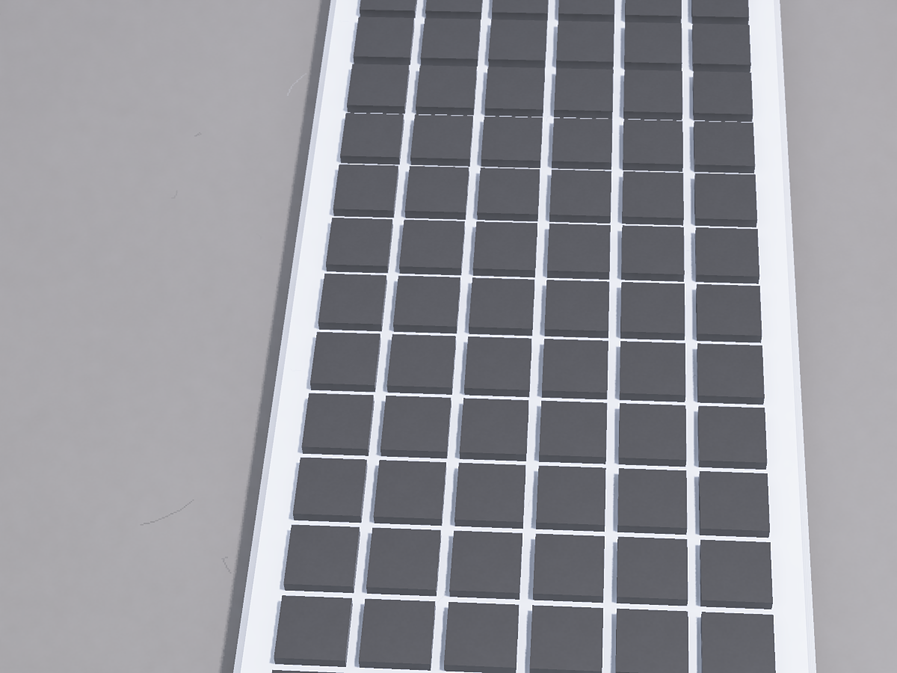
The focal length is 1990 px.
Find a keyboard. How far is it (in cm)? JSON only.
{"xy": [539, 351], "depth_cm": 49.7}
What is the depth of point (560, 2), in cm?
56.9
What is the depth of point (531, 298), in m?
0.503
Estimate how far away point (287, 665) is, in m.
0.445
